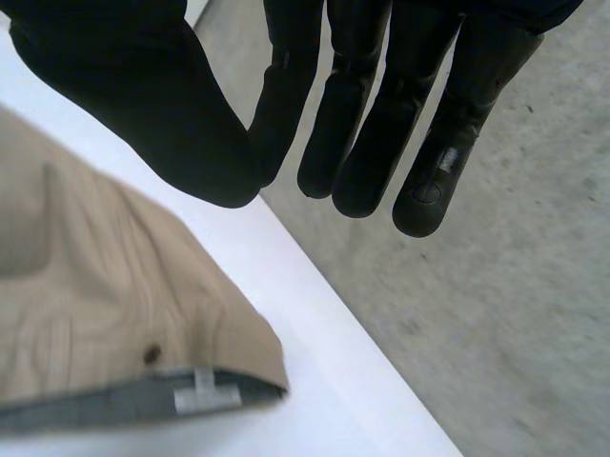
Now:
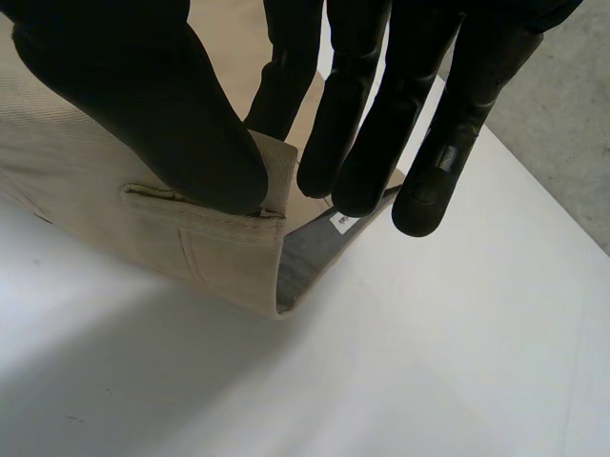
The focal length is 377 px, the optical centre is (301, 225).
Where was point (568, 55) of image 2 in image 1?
[470, 319]
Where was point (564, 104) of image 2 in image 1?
[472, 366]
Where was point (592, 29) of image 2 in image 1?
[488, 300]
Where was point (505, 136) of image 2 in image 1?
[417, 386]
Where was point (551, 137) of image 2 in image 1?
[463, 398]
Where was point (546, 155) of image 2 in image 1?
[460, 416]
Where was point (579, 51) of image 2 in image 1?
[479, 318]
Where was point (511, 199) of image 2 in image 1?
out of view
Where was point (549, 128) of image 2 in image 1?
[460, 387]
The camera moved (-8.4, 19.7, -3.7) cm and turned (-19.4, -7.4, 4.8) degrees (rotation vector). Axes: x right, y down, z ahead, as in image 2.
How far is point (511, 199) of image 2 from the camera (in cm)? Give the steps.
Match in image 1: out of view, so can't triangulate
Estimated depth ≈ 56.7 cm
